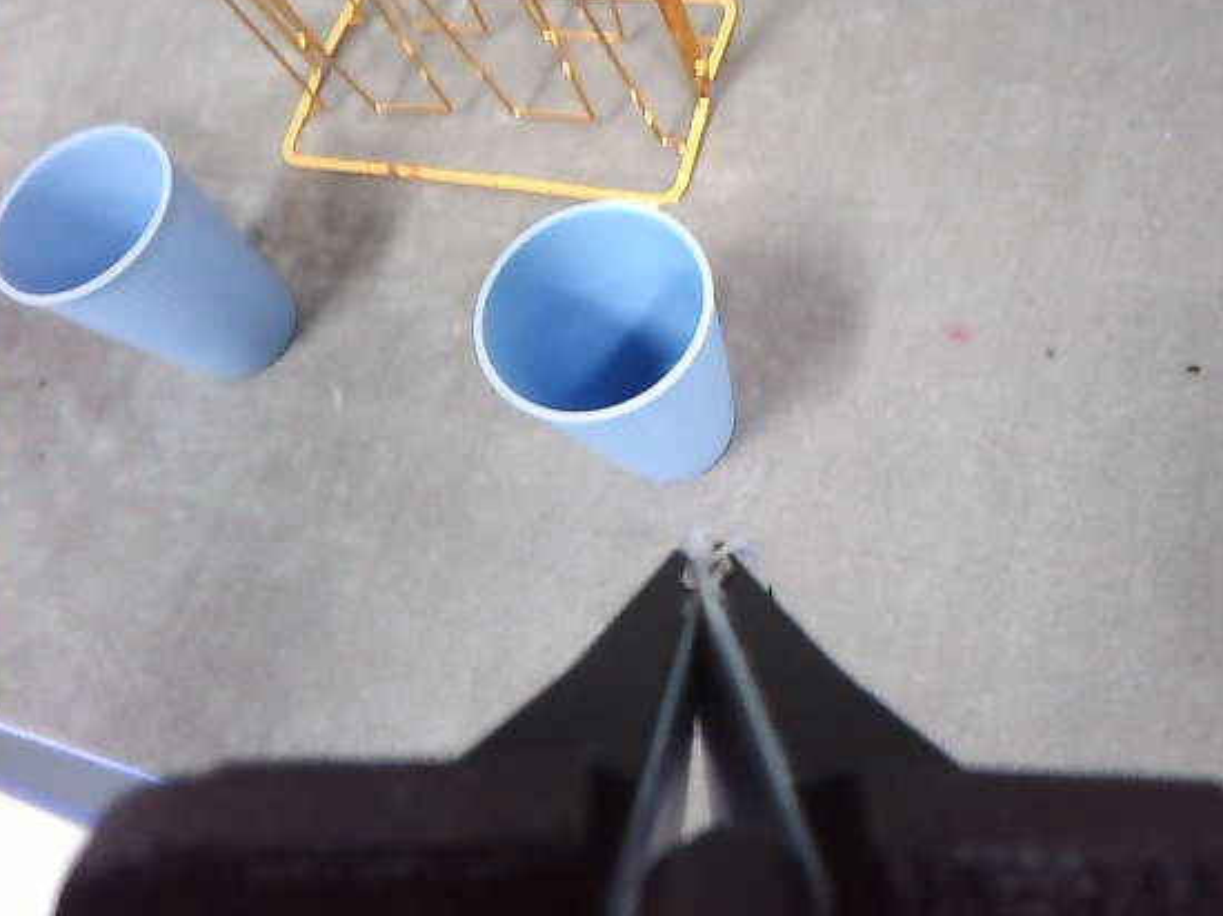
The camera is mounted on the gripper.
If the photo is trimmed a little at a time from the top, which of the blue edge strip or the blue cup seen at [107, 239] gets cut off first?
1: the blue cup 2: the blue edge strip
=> 1
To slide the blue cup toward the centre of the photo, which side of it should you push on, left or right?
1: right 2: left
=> 2
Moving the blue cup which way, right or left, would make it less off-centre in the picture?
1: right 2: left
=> 1
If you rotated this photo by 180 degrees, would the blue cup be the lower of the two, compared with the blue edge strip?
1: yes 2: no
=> 1
